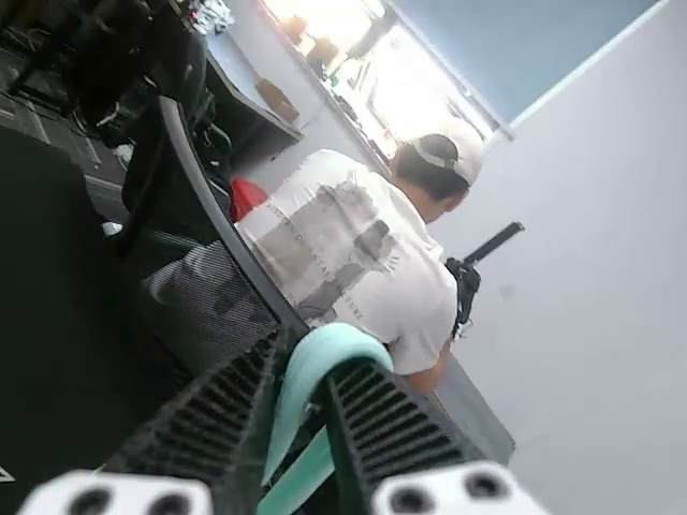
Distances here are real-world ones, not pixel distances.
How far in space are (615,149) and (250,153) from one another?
166.1 centimetres

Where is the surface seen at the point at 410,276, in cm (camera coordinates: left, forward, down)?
(-11.7, 77.0, 3.8)

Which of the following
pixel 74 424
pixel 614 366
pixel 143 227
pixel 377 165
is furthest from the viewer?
pixel 377 165

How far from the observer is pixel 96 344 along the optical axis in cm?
56.3

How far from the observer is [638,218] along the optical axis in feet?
5.995

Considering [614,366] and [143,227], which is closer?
[143,227]

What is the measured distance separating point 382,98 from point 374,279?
5.782 ft

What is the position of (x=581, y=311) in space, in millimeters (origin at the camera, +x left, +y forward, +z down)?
(-937, 1873, 227)

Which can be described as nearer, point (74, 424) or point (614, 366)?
point (74, 424)

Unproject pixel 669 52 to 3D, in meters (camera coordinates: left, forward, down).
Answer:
(-1.254, 1.830, -0.756)

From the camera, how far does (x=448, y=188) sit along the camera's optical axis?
0.911 m

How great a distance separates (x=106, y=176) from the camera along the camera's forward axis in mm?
1958

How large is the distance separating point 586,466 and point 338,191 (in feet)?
5.379

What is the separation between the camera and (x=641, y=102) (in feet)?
6.096

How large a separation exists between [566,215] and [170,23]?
5.698 feet

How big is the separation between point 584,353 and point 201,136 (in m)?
1.596

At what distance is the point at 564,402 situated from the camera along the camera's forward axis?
1.869 meters

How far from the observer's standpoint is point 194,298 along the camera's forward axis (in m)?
0.705

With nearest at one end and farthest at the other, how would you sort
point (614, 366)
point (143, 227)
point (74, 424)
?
1. point (74, 424)
2. point (143, 227)
3. point (614, 366)

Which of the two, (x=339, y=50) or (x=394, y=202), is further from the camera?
(x=339, y=50)

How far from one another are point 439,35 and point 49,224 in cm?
203.8

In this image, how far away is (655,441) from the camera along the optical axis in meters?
1.734

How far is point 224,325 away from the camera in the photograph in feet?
2.297
